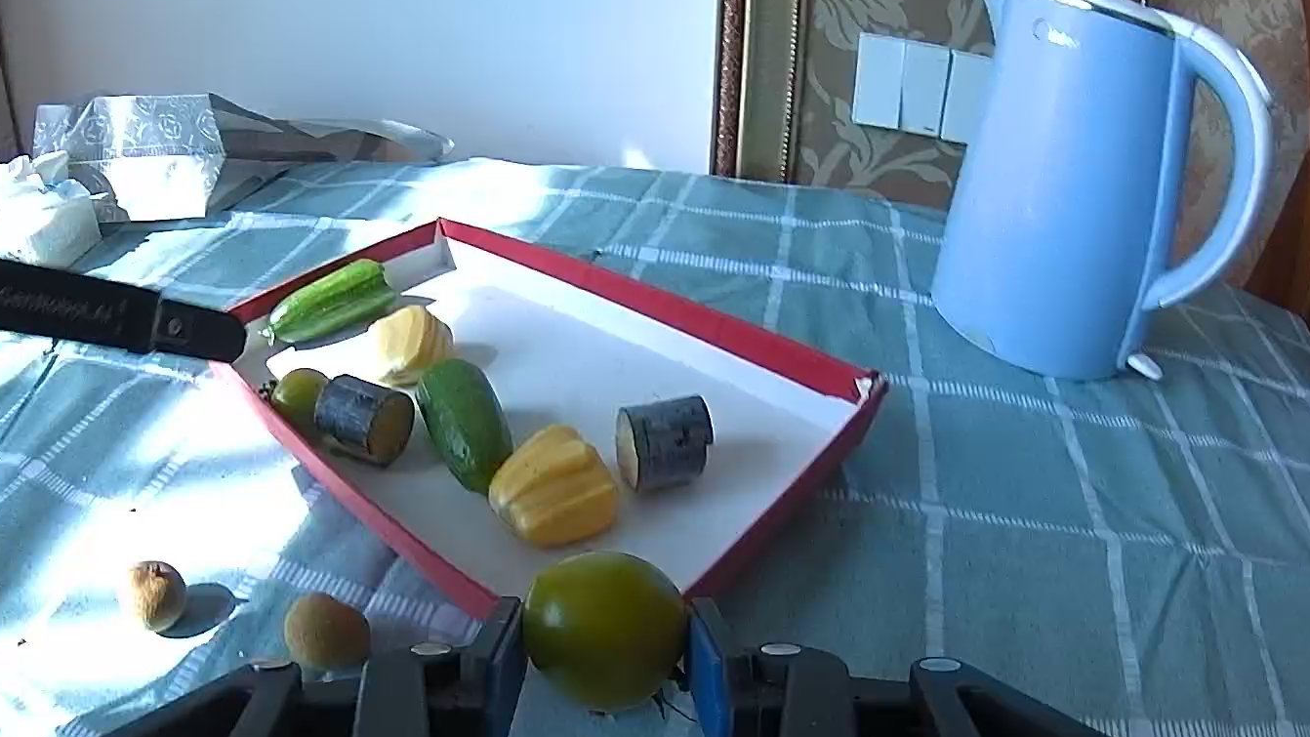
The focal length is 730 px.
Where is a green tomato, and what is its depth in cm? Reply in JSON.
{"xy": [602, 616], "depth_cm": 12.7}
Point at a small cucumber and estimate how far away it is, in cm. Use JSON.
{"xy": [456, 400], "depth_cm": 30.8}
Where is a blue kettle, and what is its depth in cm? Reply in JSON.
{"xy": [1052, 267], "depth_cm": 36.0}
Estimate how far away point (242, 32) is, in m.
0.757
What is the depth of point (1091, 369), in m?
0.376
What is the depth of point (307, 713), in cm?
8.2
